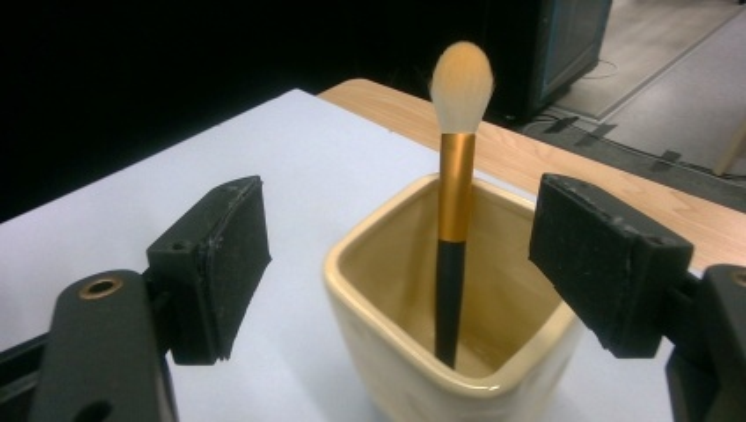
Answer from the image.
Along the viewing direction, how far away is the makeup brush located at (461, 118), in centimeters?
It's roughly 15.8cm from the lens.

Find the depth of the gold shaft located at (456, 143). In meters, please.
0.161m, roughly.

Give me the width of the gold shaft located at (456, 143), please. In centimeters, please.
Close to 1.3cm.

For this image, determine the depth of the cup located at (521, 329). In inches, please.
About 7.5in.

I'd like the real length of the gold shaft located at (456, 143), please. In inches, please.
Estimated 1.8in.

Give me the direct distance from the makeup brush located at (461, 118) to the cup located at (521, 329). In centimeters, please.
I get 10.9cm.

